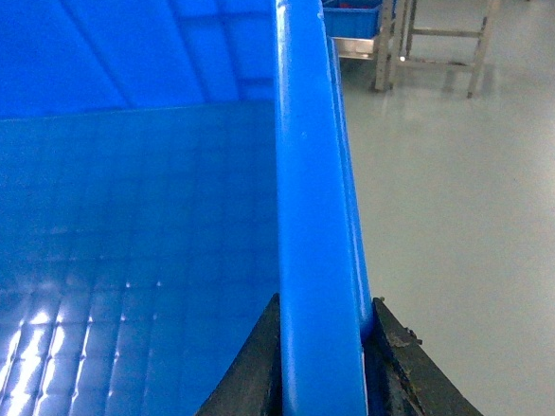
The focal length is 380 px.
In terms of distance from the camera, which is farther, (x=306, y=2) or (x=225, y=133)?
(x=225, y=133)

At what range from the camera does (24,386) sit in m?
0.214

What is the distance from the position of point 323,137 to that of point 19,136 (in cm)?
30.8

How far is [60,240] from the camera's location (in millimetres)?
265

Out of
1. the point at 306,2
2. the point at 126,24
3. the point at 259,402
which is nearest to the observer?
the point at 259,402

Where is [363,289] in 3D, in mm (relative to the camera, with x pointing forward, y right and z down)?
(80, 18, 17)

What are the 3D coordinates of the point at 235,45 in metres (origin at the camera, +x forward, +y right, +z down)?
(0.247, -0.027, -0.104)

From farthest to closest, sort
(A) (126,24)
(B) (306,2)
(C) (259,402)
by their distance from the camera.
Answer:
(A) (126,24) > (B) (306,2) > (C) (259,402)

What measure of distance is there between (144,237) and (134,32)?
130 millimetres

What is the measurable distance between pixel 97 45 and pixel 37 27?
0.033 meters

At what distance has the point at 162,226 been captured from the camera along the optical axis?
0.259 m

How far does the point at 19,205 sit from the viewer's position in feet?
0.931

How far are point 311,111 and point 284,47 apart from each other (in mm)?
23

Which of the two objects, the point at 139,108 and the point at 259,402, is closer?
the point at 259,402

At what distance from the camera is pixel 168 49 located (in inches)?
9.86

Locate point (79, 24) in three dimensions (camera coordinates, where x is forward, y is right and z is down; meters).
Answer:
(0.234, -0.120, -0.112)

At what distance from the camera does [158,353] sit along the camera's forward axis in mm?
226

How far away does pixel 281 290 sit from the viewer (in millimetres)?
78

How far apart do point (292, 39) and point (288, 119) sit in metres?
0.024

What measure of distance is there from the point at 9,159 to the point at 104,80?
4.03 inches

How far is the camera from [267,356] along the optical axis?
73 millimetres

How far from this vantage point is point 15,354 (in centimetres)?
22.8

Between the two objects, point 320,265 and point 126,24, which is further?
point 126,24
